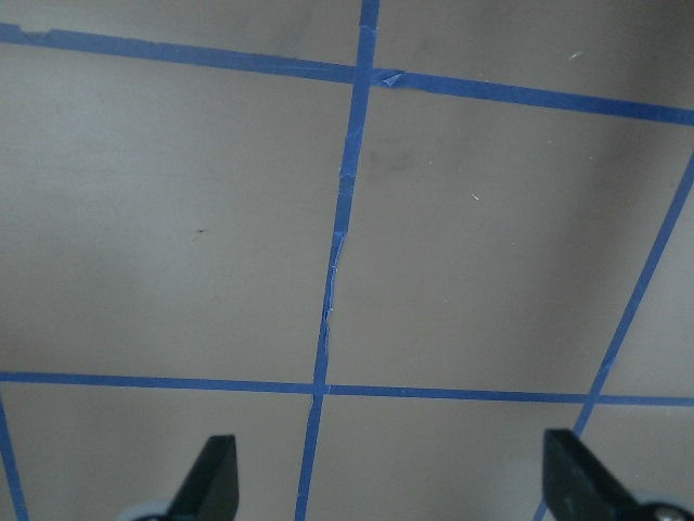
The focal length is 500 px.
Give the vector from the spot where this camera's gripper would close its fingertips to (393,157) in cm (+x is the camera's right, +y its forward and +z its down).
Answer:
(1.6, 16.0, -12.4)

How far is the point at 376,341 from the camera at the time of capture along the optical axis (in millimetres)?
383

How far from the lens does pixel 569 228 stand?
0.355 metres

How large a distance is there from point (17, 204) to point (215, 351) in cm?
16.0

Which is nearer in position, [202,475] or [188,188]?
[202,475]

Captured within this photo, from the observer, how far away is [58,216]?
1.039ft

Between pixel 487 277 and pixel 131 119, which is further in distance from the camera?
pixel 487 277

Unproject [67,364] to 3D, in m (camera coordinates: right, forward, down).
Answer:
(-0.205, 0.367, 0.074)

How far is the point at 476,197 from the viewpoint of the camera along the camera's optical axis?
337mm

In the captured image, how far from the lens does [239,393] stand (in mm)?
393

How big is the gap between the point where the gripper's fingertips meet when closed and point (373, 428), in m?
0.275

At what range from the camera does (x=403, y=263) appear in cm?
35.5

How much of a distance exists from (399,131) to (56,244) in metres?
0.232

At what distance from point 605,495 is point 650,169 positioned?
0.296 metres

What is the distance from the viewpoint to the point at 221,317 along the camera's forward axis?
0.361 metres

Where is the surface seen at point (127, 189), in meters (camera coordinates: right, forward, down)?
(-0.138, 0.313, -0.046)

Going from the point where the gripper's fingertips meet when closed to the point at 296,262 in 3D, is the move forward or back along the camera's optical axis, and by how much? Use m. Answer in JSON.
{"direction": "forward", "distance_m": 0.187}

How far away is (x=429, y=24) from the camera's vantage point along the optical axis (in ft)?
0.941

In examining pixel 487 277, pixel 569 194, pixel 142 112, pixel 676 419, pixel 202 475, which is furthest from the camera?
pixel 676 419

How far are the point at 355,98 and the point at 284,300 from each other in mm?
147

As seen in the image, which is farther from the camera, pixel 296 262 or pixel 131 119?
pixel 296 262

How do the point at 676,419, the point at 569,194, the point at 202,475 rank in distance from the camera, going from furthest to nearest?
1. the point at 676,419
2. the point at 569,194
3. the point at 202,475

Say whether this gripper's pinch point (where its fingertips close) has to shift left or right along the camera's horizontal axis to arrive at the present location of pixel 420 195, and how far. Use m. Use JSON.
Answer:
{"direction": "right", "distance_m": 0.035}

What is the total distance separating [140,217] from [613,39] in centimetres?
31.1

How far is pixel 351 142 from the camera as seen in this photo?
31.3 cm

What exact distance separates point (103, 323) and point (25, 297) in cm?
5.2

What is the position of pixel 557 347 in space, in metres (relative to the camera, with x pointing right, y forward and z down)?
(0.168, 0.402, 0.068)
